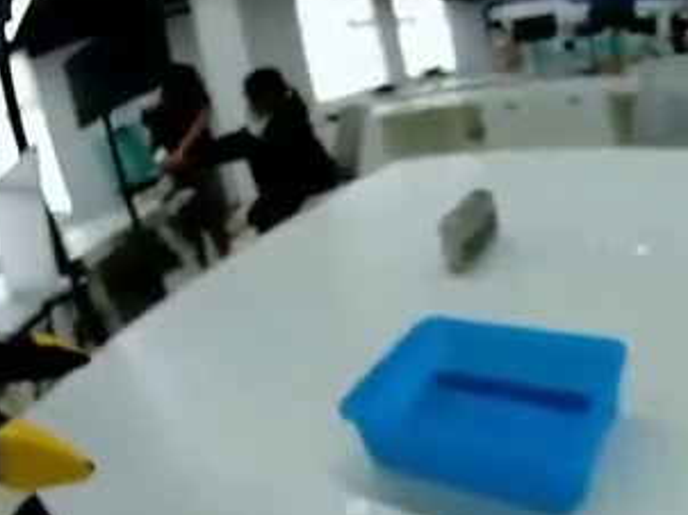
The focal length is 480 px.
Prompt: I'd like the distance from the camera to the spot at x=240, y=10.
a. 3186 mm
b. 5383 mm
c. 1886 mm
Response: a

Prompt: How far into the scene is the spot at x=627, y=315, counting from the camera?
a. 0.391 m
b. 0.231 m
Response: a

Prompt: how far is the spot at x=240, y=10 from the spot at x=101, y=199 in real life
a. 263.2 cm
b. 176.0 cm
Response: b

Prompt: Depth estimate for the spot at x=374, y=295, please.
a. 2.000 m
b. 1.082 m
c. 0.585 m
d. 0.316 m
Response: c

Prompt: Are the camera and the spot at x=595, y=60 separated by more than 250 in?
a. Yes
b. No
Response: b

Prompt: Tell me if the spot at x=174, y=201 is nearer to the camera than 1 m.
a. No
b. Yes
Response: a

